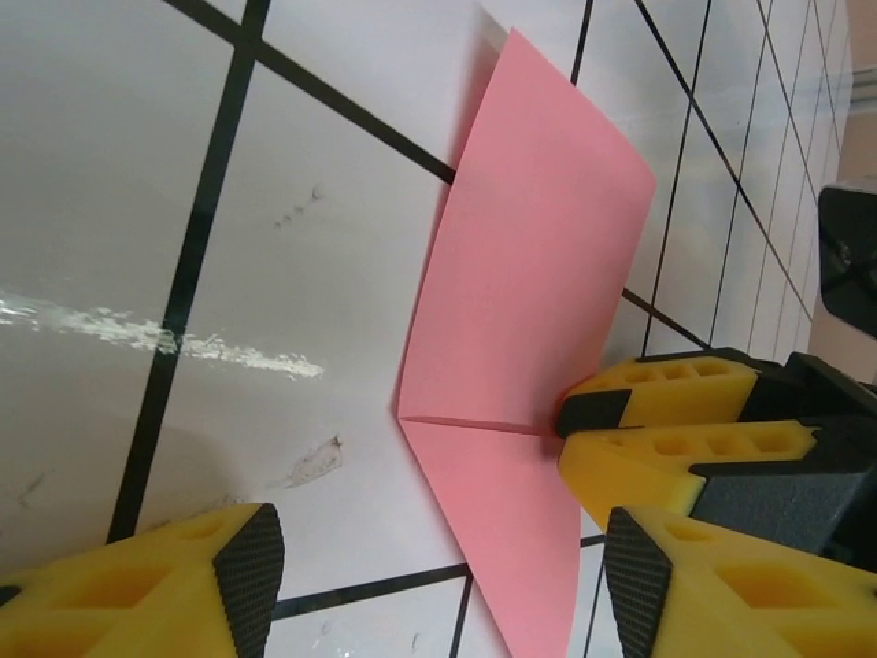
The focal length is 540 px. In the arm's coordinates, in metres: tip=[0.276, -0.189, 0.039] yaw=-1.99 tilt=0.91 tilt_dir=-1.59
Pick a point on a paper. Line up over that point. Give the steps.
Paper: pixel (550, 198)
Spot straight below the gripper: (329, 480)
Gap right in the image ~ 0.079 m
Gap up in the image ~ 0.064 m
Image right, in the arm's axes = (cos(yaw), sin(yaw)) = (cos(-1.99), sin(-1.99)) = (-0.407, -0.913)
Image up, in the arm's axes = (-sin(yaw), cos(yaw)) = (0.913, -0.407)
Move = gap right * image right + gap up * image up = 0.079 * (-0.407, -0.913) + 0.064 * (0.913, -0.407) = (0.026, -0.098) m
Goal = tip + move = (0.276, -0.189) + (0.026, -0.098) = (0.302, -0.287) m
Length of the move = sqrt(0.026**2 + (-0.098)**2) = 0.101 m
Lined up before the move (within 0.02 m)? 0.101 >= 0.02, so no
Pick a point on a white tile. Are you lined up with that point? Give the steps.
White tile: pixel (107, 108)
Spot straight below the gripper: (329, 480)
Gap right in the image ~ -0.037 m
Gap up in the image ~ 0.068 m
Image right, in the arm's axes = (cos(yaw), sin(yaw)) = (cos(-1.99), sin(-1.99)) = (-0.407, -0.913)
Image up, in the arm's axes = (-sin(yaw), cos(yaw)) = (0.913, -0.407)
Move = gap right * image right + gap up * image up = -0.037 * (-0.407, -0.913) + 0.068 * (0.913, -0.407) = (0.077, 0.006) m
Goal = tip + move = (0.276, -0.189) + (0.077, 0.006) = (0.353, -0.183) m
Length of the move = sqrt(0.077**2 + 0.006**2) = 0.077 m
Lined up (within 0.02 m)? 0.077 >= 0.02, so no
